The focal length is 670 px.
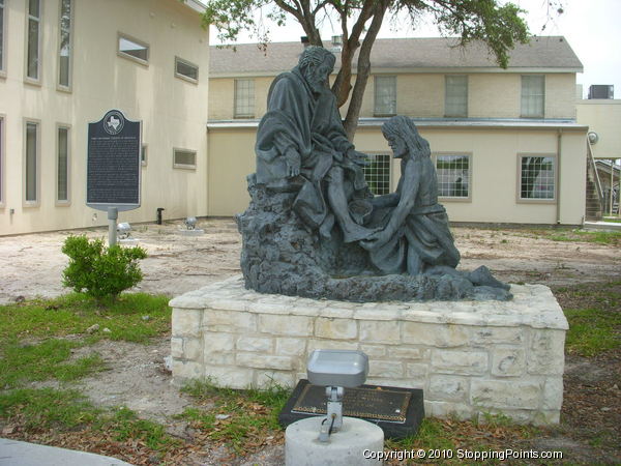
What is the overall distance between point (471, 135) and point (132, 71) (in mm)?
11887

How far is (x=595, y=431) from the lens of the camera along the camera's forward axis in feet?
14.8

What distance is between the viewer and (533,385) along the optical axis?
4.59m

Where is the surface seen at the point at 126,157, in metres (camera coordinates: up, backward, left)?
(1.04, -9.34, 2.55)

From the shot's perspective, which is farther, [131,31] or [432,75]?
[432,75]

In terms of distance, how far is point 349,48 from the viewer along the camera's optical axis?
741 inches

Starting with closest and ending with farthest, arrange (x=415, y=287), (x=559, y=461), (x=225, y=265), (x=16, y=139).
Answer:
(x=559, y=461), (x=415, y=287), (x=225, y=265), (x=16, y=139)

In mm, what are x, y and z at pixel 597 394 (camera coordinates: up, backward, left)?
(-1271, -5309, -2268)

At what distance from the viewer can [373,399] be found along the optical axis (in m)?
4.53

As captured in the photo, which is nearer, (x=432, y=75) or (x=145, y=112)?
(x=145, y=112)

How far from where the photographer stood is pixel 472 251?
15539mm

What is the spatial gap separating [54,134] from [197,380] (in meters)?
13.5

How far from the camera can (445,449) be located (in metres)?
4.10

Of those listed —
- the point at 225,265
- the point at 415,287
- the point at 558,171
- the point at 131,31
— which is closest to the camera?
the point at 415,287

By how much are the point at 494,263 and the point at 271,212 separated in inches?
331

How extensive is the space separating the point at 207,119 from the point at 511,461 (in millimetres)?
23775

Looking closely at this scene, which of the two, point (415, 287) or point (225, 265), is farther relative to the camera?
point (225, 265)

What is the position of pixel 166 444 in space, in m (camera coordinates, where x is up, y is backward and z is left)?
(-1.32, -4.20, 0.90)

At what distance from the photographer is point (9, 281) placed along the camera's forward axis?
9.99m

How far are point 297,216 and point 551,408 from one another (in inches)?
97.2

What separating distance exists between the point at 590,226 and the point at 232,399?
2209cm

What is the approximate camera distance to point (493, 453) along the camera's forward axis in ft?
13.4

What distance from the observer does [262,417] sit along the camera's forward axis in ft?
15.2
